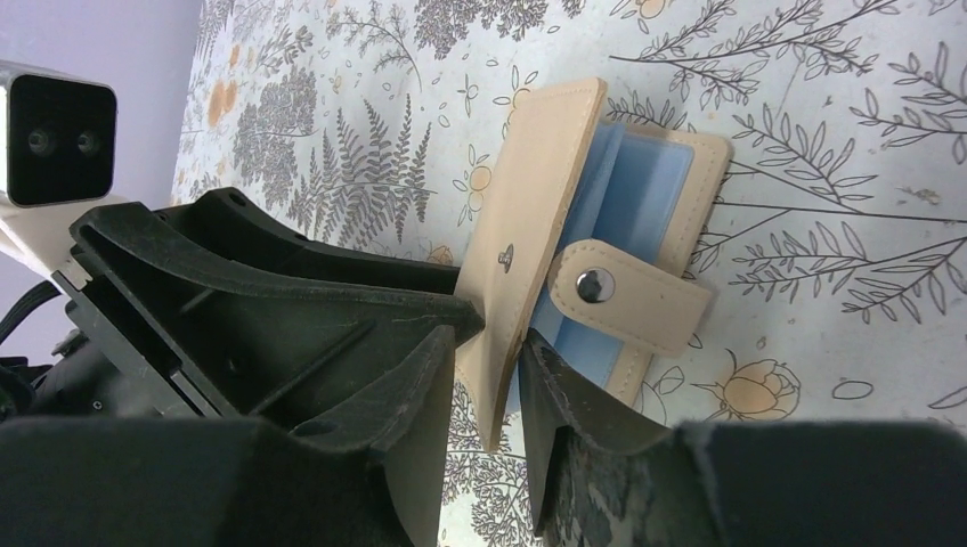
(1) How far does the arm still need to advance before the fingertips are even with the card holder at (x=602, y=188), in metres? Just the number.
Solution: 0.039
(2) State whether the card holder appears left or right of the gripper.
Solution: right
